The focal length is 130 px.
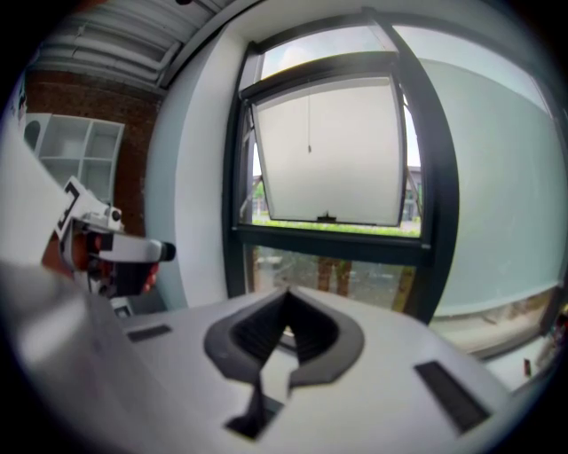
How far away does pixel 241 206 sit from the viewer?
724mm

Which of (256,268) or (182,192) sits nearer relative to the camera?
(182,192)

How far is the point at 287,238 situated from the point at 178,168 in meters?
0.542

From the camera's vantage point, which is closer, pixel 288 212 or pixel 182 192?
pixel 182 192

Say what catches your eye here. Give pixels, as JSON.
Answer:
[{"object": "brick wall", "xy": [79, 97]}]

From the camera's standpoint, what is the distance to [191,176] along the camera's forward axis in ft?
1.651

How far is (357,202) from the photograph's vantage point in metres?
0.678

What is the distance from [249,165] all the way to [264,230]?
18.28 inches

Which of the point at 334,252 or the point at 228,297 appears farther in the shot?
the point at 228,297

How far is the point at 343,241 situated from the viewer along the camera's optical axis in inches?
17.40

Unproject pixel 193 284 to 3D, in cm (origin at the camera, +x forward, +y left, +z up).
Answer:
(52.3, 44.0, -29.0)

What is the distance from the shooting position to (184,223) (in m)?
0.493

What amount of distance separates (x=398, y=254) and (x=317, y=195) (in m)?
0.524

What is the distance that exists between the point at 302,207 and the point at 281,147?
394 mm

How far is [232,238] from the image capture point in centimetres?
70.0

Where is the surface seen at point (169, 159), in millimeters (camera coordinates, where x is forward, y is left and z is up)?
(467, 537, 295)

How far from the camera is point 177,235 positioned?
469 mm

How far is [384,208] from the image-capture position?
619 mm
